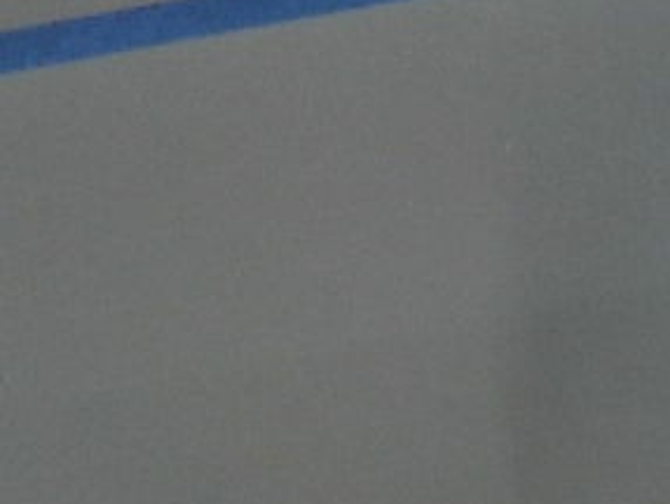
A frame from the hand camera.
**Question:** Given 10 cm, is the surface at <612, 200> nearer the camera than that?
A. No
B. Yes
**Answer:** A

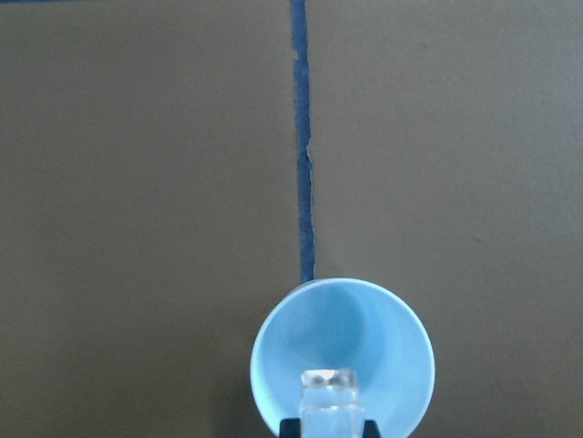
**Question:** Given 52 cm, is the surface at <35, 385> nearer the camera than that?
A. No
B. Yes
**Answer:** B

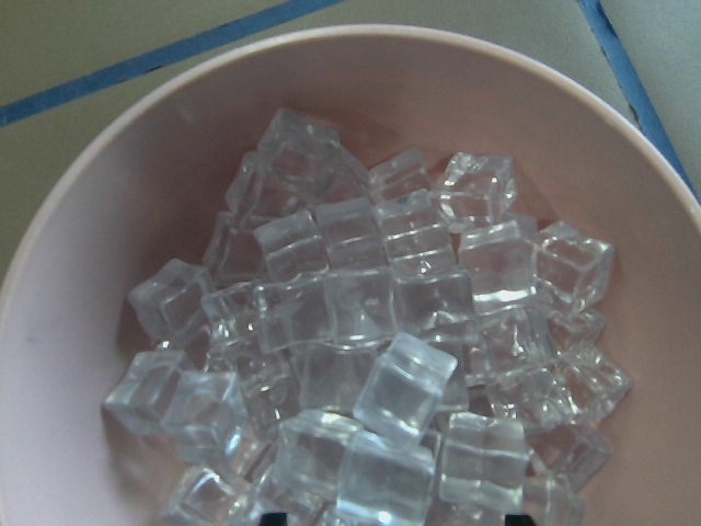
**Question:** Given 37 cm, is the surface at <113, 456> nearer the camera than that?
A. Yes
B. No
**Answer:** A

